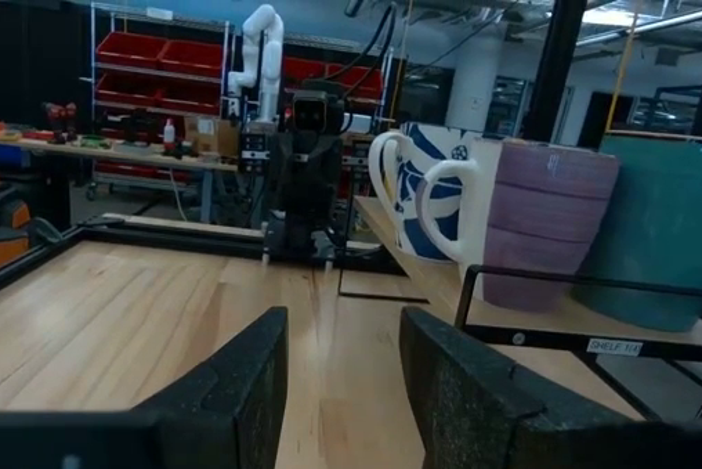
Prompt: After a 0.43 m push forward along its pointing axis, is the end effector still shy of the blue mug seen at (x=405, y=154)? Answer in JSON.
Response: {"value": false}

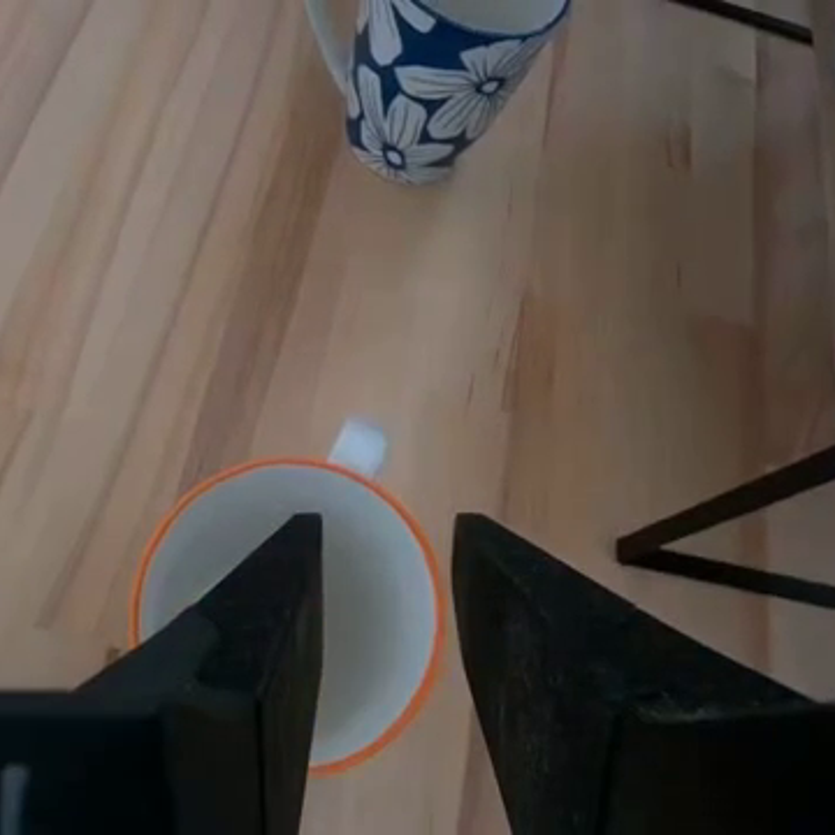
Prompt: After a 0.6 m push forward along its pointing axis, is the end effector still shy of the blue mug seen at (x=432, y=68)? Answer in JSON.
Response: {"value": false}

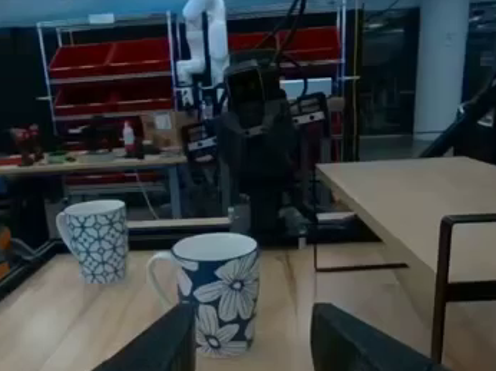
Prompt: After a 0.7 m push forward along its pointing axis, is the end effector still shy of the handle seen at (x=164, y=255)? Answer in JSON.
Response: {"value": false}

